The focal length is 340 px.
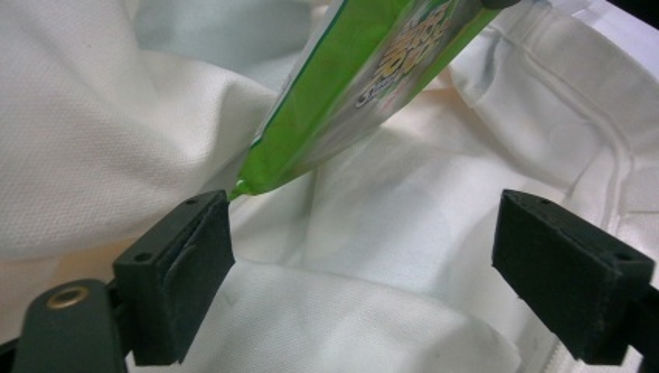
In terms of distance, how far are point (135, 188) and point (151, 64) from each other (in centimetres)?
5.8

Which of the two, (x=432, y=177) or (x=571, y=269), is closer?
(x=571, y=269)

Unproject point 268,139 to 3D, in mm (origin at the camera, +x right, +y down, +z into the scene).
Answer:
(-18, -14, 97)

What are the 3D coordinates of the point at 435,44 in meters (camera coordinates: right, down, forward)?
(0.039, -0.053, 0.124)

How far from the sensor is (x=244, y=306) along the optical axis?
11.6cm

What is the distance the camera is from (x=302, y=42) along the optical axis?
0.182 meters

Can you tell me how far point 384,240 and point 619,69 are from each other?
0.152 meters

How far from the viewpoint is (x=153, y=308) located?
63 millimetres

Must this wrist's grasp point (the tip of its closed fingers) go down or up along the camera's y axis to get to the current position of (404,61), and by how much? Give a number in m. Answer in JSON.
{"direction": "up", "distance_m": 0.050}

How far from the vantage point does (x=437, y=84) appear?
0.228 meters

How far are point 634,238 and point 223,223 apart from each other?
15.1cm

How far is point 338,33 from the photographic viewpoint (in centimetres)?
8.0

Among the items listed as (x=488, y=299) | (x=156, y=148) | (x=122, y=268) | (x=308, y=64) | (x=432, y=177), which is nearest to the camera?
(x=122, y=268)

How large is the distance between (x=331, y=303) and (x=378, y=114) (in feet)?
0.270

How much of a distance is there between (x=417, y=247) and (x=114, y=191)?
125 millimetres

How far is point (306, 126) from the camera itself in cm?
9.8

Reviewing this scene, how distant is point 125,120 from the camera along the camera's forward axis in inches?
3.86

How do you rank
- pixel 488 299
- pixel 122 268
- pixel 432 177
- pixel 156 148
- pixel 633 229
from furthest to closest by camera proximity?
1. pixel 432 177
2. pixel 488 299
3. pixel 633 229
4. pixel 156 148
5. pixel 122 268

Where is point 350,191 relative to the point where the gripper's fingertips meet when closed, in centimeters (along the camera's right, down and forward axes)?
(0.1, -0.5, 5.7)

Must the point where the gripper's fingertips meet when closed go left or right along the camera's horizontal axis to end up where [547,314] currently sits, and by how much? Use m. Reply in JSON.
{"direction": "right", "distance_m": 0.040}

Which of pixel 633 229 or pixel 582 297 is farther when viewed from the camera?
pixel 633 229

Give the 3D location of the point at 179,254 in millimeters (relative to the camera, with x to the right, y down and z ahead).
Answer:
(-31, 14, 70)

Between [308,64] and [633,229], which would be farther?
[633,229]

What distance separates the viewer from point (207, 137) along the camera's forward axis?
0.412 feet

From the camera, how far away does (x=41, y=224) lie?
3.18 inches

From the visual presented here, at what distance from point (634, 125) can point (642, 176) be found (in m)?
0.043

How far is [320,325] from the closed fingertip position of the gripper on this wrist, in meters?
0.044
